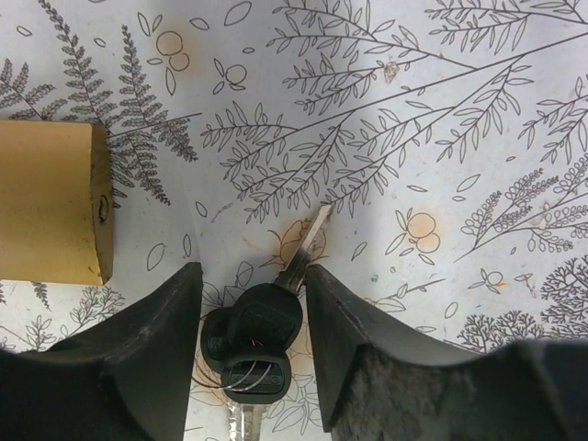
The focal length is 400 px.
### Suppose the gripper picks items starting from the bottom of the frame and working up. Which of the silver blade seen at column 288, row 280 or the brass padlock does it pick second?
The brass padlock.

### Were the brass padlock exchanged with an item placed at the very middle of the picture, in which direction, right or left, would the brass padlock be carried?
Right.

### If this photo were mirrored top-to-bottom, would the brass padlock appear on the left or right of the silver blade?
Left.

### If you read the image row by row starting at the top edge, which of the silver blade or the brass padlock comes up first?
The brass padlock.

